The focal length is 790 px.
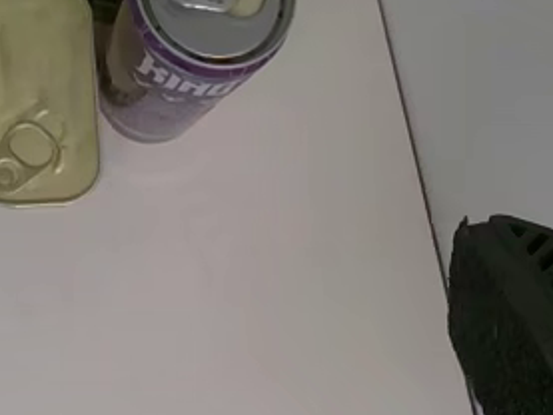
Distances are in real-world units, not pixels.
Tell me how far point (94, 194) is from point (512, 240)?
1.006 feet

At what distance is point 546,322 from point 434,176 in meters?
0.35

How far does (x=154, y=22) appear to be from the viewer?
251 mm

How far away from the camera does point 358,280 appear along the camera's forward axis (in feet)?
1.40

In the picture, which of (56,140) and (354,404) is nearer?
(56,140)

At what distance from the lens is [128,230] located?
390mm

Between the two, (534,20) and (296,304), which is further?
(296,304)

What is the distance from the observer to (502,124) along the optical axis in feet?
1.22

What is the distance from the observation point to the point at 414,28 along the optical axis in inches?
16.61

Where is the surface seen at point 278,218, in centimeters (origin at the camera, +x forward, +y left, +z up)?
(41.5, -0.1, -0.6)

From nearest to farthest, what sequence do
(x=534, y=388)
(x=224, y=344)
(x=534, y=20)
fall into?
(x=534, y=388) < (x=534, y=20) < (x=224, y=344)

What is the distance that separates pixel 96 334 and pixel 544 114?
0.23 m

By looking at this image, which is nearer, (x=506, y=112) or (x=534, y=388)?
(x=534, y=388)

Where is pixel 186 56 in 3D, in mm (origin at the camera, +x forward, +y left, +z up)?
(250, 29, 48)

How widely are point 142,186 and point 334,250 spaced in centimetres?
10.7

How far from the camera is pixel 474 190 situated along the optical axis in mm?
404

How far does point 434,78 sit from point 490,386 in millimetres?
330

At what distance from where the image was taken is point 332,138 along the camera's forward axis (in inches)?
16.84

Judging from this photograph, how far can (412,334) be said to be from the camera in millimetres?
432

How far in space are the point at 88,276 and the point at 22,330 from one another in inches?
1.57

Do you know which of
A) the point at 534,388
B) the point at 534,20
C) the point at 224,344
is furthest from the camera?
the point at 224,344

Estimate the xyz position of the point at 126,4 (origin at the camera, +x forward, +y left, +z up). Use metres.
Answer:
(0.263, 0.051, 0.069)

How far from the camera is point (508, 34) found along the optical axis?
354mm
